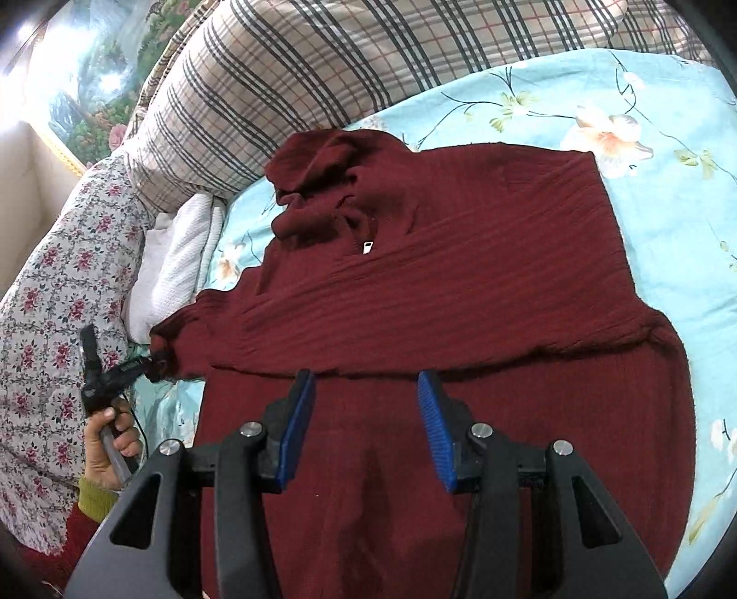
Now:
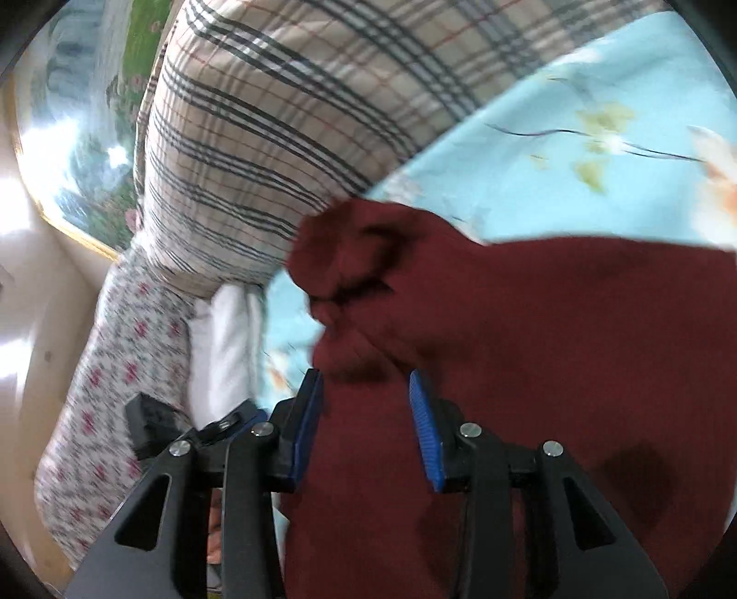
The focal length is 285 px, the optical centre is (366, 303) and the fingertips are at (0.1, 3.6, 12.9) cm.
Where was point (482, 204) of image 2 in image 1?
[424, 135]
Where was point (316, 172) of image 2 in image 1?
[313, 104]
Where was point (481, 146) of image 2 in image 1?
[432, 104]
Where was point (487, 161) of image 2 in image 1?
[433, 113]
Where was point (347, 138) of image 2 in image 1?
[344, 86]
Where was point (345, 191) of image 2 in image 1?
[329, 122]
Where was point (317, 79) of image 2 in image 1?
[342, 41]
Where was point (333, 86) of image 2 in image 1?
[350, 48]
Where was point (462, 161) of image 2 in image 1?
[417, 111]
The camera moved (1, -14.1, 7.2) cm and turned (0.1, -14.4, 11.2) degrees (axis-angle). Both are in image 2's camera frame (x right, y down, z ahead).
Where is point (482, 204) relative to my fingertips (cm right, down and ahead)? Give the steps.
In image 1: (424, 135)
Lens distortion: too large to triangulate
Estimated depth ≈ 20.5 cm
Right of the camera ≈ 9.4 cm
Down from the camera ≈ -7.9 cm
From the fingertips = (right, down, depth) - fingertips = (9.4, -7.9, 20.5) - (0.1, 3.6, 12.9) = (9.3, -11.5, 7.6) cm
Between the fingers? no
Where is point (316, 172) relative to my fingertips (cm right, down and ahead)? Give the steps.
In image 1: (313, 104)
Lens distortion: too large to triangulate
Estimated depth ≈ 30.1 cm
Right of the camera ≈ -5.8 cm
Down from the camera ≈ -15.1 cm
From the fingertips = (right, down, depth) - fingertips = (-5.8, -15.1, 30.1) - (0.1, 3.6, 12.9) = (-5.9, -18.7, 17.2) cm
Between the fingers? no
